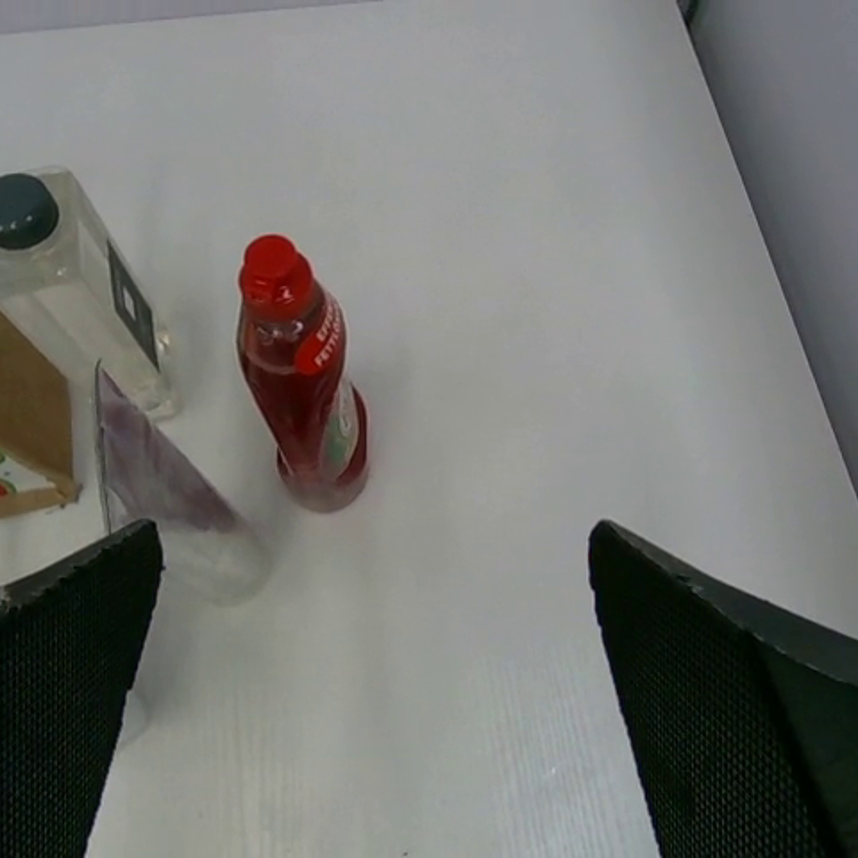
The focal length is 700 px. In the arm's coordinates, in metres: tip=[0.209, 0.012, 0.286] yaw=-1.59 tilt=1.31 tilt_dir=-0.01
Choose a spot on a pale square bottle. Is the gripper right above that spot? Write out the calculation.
Pale square bottle: pixel (56, 272)
Spot straight below the gripper: (395, 675)
Offset right in the picture ≈ -0.156 m
Offset up in the picture ≈ 0.163 m
Picture right, in the arm's axes = (cos(yaw), sin(yaw)) = (cos(-1.59), sin(-1.59)) = (-0.019, -1.000)
Picture up, in the arm's axes = (-sin(yaw), cos(yaw)) = (1.000, -0.019)
Move = offset right × picture right + offset up × picture up = -0.156 × (-0.019, -1.000) + 0.163 × (1.000, -0.019) = (0.166, 0.153) m
New position = tip + move = (0.209, 0.012) + (0.166, 0.153) = (0.375, 0.165) m
Length of the move = √(0.166² + 0.153²) = 0.226 m
Lined up (within 0.02 m)? 0.226 ≥ 0.02, so no
